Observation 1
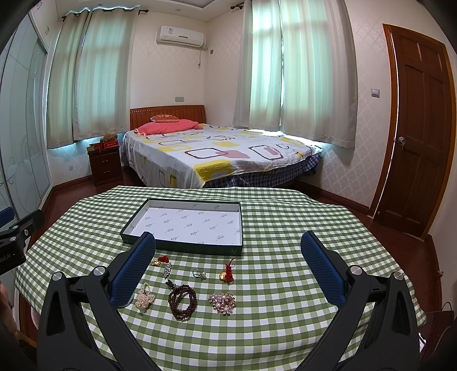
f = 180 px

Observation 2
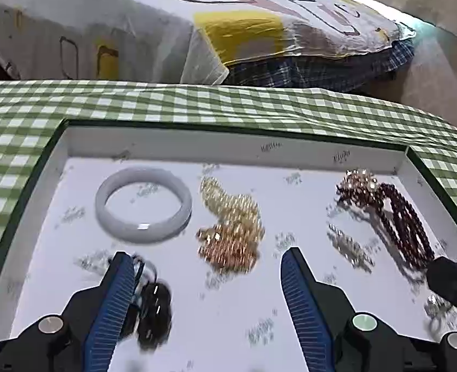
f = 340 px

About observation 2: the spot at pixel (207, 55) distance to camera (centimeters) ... 47
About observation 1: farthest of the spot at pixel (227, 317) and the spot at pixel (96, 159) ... spot at pixel (96, 159)
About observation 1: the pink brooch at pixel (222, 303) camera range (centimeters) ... 28
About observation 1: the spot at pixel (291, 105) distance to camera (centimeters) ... 172
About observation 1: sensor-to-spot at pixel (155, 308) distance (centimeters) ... 25
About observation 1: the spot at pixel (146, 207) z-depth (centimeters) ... 57
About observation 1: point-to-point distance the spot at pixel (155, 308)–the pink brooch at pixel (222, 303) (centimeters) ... 13
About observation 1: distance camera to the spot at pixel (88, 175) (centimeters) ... 204
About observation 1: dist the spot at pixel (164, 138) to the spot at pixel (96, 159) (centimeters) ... 106
